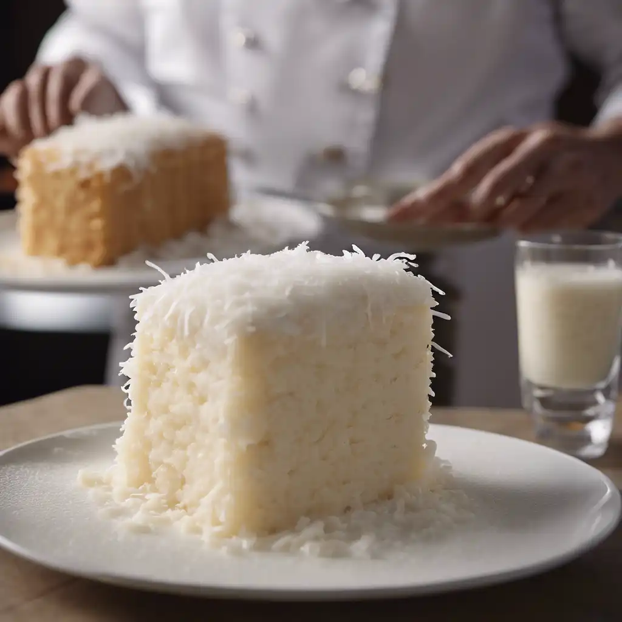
**From where this photo was taken, how far away is the round plate seen at (405, 234)? Report lengths in mm.**
1510mm

**From where this photo was taken, how far away is pixel (421, 358)? Report lengths in mm.**
931mm

**From where this photo was taken, how far away is pixel (414, 308)? Report lengths in mm.**
921mm

**From where this photo was taken, how far away is pixel (528, 339)? Report lengths in mm.**
1110mm

**From where this photo was taken, how far away is pixel (3, 516)? Report lengths in mm.**
864mm

**Distance between the round plate seen at (405, 234) and pixel (3, 516) please
Report lengths in mm.**
717mm

**Based on this photo, what's the distance between pixel (528, 339) and pixel (421, 358)? Report lengths in mm.**
199mm

